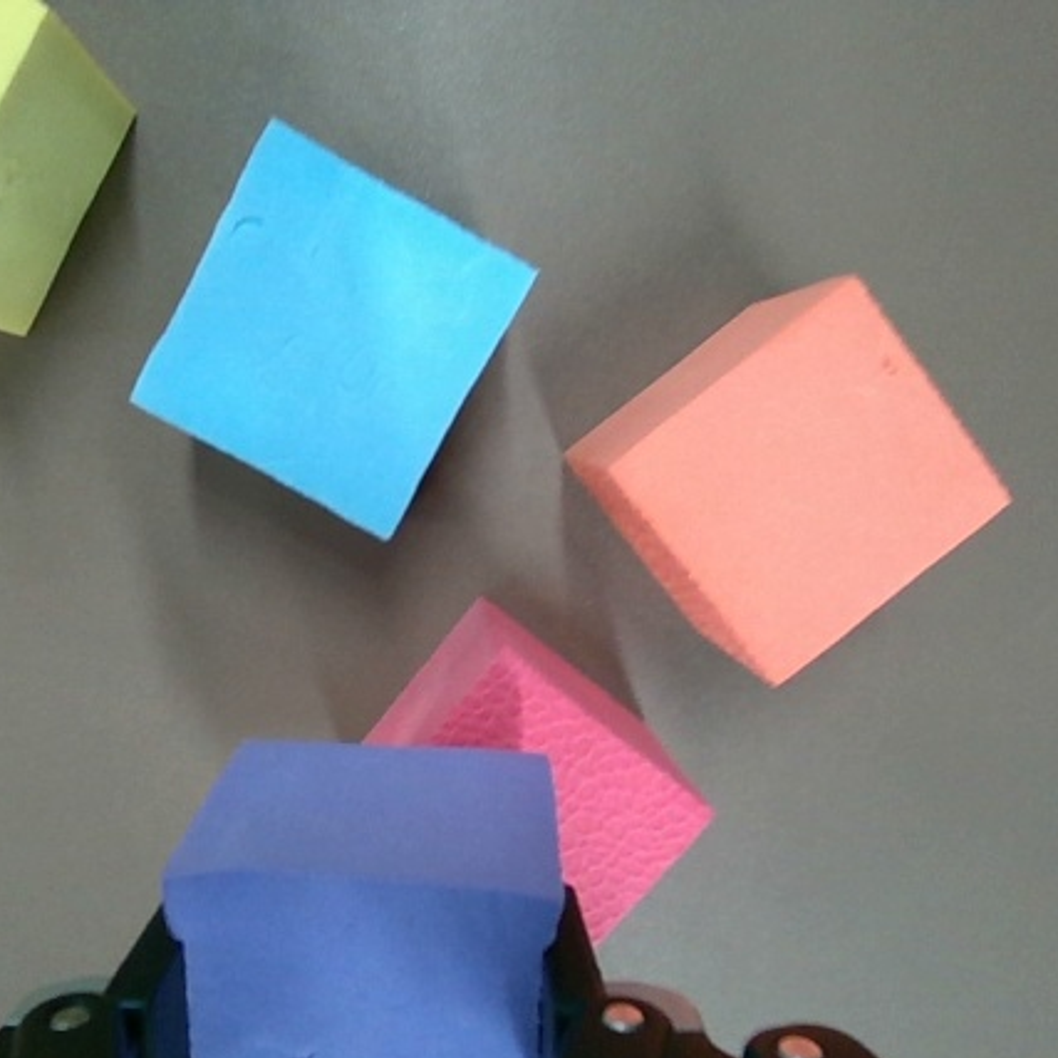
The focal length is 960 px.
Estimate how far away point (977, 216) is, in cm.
24.5
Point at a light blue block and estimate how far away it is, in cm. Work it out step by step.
Pixel: (338, 323)
Opposite edges: (254, 465), (404, 197)
Apparent size = sqrt((404 - 254)^2 + (465 - 197)^2) = 307 px
Real size ≈ 6.0 cm
Distance from the camera = focal length * real size / apparent size = 960 * 6.0 / 307 = 18.8 cm
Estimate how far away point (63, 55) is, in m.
0.19
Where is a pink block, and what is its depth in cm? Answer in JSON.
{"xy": [491, 687], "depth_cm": 20.0}
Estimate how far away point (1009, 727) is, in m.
0.27
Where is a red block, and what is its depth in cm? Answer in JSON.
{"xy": [796, 472], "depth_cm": 19.5}
